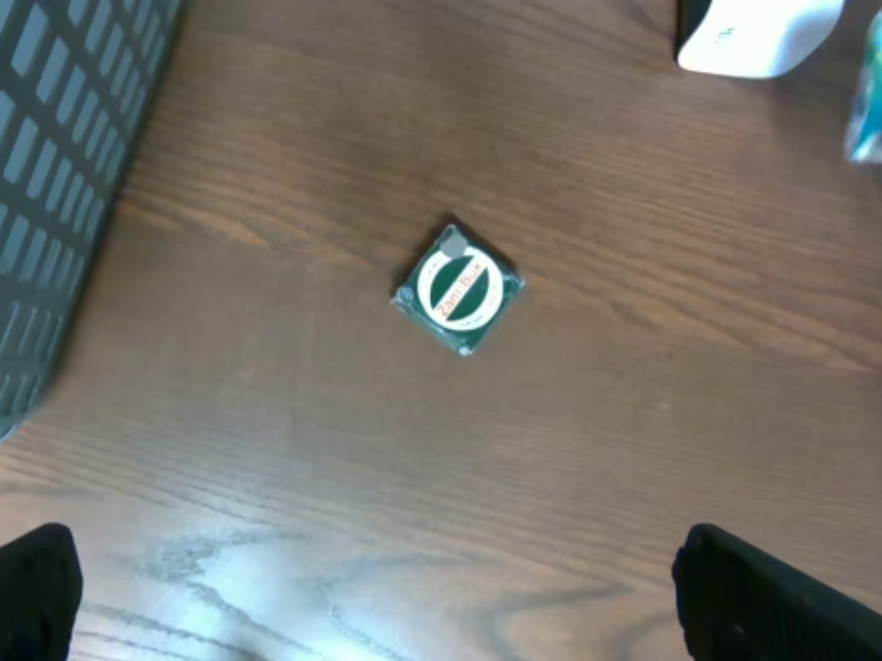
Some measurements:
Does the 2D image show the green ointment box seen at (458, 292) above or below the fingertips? Above.
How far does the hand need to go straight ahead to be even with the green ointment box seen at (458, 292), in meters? 0.307 meters.
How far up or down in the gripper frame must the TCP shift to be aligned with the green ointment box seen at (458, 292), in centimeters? Down by 7.6 centimeters.
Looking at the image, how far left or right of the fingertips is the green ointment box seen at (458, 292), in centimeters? Right by 5.6 centimeters.
